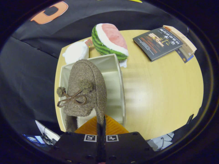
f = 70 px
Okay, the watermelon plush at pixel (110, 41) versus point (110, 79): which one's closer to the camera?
The watermelon plush at pixel (110, 41), it seems.
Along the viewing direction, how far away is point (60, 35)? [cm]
Roughly 38.5 cm.
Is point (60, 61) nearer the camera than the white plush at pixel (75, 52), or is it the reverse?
The white plush at pixel (75, 52), by the look of it.
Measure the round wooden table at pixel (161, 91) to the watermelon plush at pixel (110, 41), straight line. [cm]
Estimated: 32.1 cm.
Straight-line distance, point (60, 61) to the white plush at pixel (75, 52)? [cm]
About 29.5 cm.
